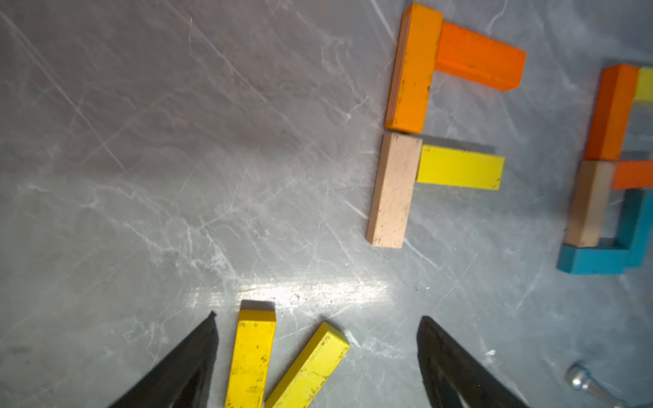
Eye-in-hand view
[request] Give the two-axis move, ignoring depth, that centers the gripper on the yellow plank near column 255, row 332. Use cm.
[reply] Go 5.1 centimeters left and 8.1 centimeters down.
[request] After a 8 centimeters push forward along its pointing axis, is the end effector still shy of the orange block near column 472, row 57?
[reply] yes
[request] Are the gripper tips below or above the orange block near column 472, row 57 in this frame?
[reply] The gripper tips appear below the orange block near column 472, row 57 in the frame.
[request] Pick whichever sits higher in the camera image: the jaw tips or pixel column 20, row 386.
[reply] In the camera image, the jaw tips appear higher than pixel column 20, row 386.
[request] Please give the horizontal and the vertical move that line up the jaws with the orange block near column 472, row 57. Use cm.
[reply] Move 12.8 centimeters right and 10.2 centimeters up.
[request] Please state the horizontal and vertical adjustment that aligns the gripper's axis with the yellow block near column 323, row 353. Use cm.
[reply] I'd say 0.3 centimeters right and 11.2 centimeters down.
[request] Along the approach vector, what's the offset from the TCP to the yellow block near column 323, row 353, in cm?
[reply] I'd say 5.9 centimeters.
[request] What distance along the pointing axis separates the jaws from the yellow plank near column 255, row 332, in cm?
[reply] Something like 5.5 centimeters.
